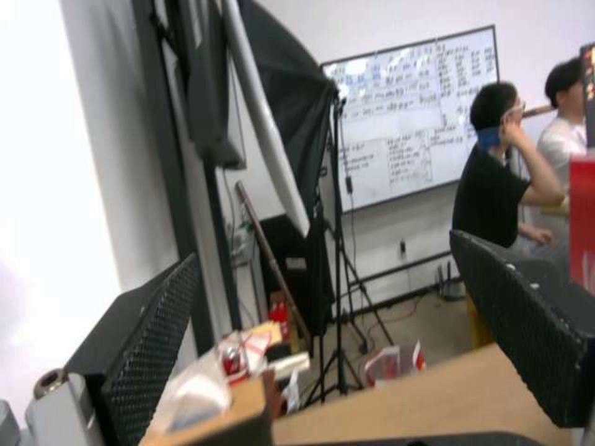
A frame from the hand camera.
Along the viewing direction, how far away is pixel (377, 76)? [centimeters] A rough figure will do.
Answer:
About 238 cm
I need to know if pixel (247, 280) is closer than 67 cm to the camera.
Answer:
No
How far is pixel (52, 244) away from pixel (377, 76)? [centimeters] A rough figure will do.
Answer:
About 234 cm
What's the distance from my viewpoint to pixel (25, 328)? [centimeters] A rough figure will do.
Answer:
About 50 cm
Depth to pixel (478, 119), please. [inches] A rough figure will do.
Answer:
About 60 in
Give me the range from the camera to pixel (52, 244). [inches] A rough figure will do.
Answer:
About 19 in
